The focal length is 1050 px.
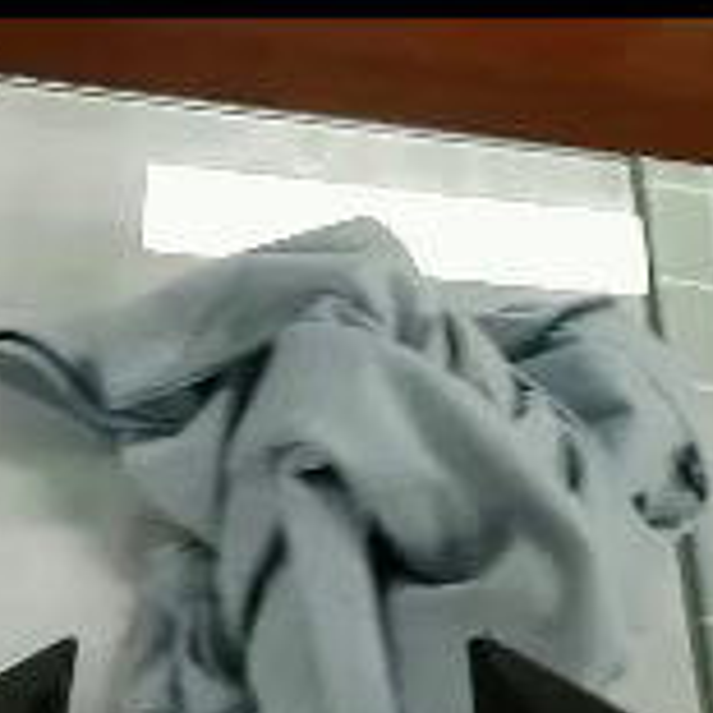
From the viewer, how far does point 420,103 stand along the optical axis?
48.5 centimetres

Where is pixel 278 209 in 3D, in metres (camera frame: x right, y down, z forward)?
(-0.032, -0.059, 0.432)

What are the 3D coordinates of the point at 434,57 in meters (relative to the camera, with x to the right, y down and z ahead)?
(0.034, -0.133, 0.494)

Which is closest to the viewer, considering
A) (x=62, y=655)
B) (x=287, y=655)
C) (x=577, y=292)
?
(x=62, y=655)

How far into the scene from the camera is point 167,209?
1.363ft

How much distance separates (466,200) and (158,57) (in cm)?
14.3

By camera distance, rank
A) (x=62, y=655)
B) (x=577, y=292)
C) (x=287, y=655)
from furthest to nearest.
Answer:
(x=577, y=292)
(x=287, y=655)
(x=62, y=655)

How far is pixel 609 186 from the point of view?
491 millimetres

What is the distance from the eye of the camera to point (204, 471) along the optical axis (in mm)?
356

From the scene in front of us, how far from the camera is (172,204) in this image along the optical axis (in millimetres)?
417

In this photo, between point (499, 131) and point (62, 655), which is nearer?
point (62, 655)

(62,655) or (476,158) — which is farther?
(476,158)

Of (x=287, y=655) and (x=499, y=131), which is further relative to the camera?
(x=499, y=131)

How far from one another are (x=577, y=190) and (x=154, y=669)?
281 mm

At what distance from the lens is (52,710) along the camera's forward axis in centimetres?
16.9

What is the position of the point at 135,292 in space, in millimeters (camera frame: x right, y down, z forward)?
(-83, -24, 394)

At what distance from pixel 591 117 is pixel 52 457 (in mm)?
301

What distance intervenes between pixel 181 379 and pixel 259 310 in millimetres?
37

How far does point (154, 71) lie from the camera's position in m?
0.447

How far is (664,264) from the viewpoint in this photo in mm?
480

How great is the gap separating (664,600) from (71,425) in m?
0.234

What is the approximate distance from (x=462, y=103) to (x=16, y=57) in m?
0.195

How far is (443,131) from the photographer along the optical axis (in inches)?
19.00
